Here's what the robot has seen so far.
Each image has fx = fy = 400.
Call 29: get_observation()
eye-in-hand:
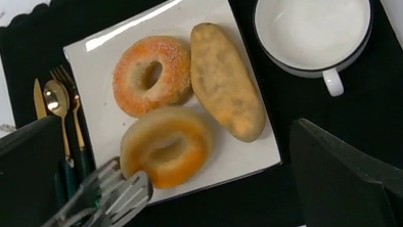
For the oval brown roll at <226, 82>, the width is 58 millimetres.
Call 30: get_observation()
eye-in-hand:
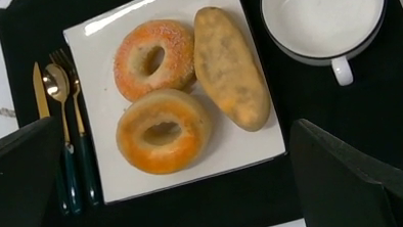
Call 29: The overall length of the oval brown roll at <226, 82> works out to 128 millimetres.
